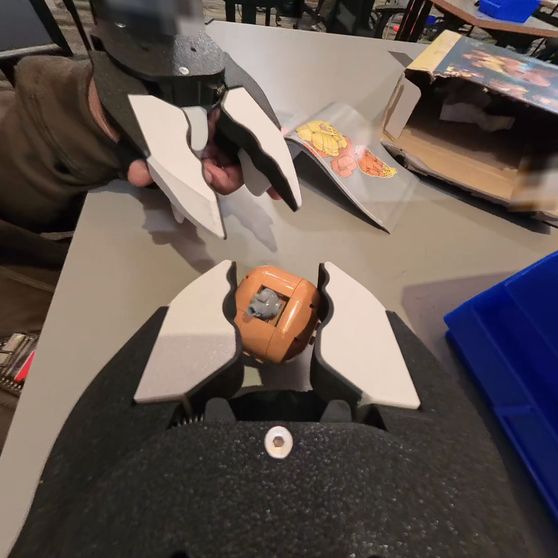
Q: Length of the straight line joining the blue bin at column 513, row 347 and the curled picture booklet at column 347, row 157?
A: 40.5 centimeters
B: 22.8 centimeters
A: B
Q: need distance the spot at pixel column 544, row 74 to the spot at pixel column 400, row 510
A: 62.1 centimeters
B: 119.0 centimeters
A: A
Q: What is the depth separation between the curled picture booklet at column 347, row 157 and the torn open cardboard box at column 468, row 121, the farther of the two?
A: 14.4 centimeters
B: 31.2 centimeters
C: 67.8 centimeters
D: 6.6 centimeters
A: A
